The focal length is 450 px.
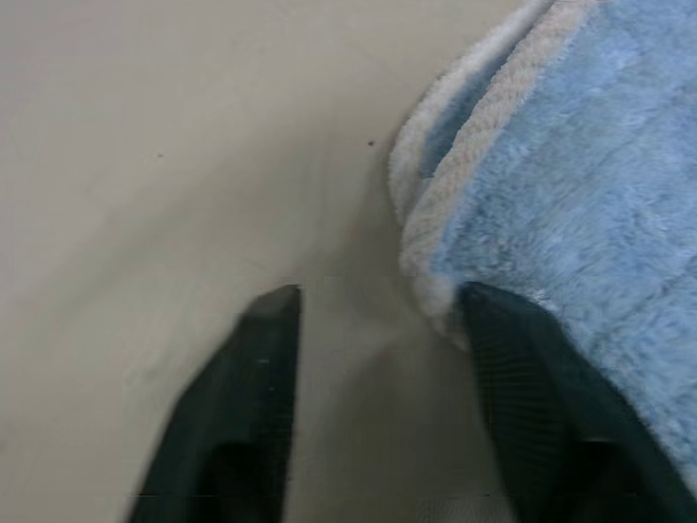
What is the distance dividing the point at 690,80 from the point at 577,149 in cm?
2.9

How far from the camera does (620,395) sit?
0.217 ft

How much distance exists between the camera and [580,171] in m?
0.091

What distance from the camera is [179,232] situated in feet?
0.408

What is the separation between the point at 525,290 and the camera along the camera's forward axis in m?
0.093

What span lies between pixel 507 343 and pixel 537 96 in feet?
0.177

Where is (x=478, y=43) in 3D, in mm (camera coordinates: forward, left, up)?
(115, -33, 56)

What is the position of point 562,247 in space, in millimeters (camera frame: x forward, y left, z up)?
(93, -44, 3)

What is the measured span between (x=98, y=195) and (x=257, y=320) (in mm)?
87

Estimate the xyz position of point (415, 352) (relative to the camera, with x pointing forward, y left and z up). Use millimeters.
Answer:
(100, -15, -20)

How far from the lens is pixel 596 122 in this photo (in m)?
0.095

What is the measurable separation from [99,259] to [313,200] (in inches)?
2.55

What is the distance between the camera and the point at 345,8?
0.137m

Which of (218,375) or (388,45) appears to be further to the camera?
(388,45)

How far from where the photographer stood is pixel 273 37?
143 mm

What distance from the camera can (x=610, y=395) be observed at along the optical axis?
2.58 inches

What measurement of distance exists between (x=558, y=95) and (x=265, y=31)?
0.312ft

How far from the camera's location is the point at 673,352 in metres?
0.083

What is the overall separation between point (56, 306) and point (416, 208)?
10.3cm

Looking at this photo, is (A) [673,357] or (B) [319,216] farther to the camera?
(B) [319,216]

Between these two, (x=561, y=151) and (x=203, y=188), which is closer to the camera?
(x=561, y=151)
